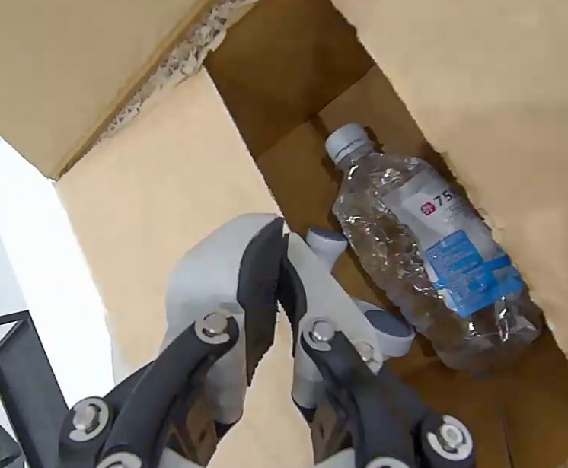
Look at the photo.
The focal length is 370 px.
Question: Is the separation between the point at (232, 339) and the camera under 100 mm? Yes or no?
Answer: Yes.

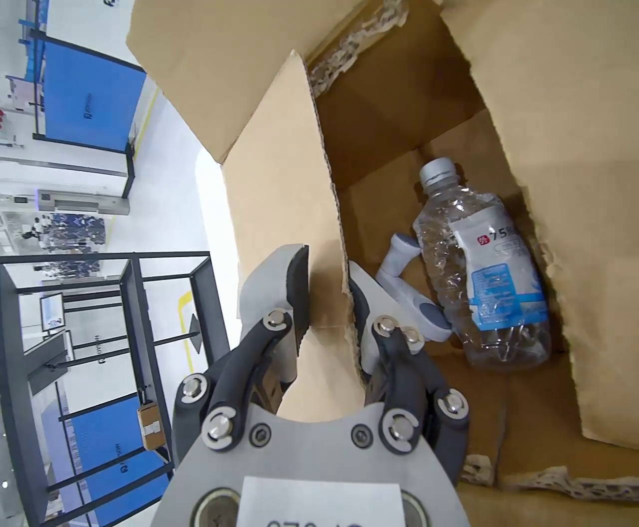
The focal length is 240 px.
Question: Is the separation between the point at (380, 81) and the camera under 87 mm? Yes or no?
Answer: No.

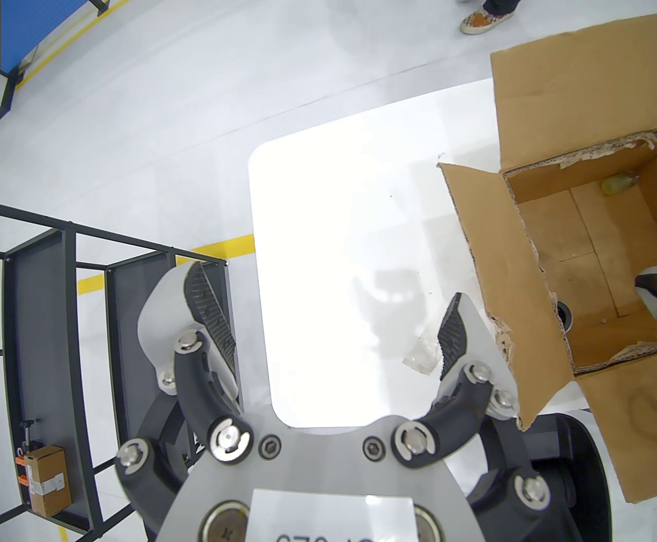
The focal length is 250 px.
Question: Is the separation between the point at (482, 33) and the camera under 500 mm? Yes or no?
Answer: No.

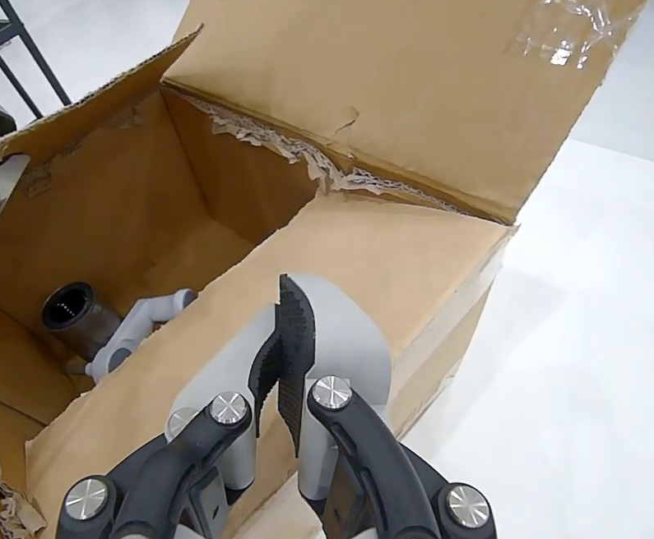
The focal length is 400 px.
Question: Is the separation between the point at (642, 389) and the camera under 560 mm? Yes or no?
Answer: Yes.

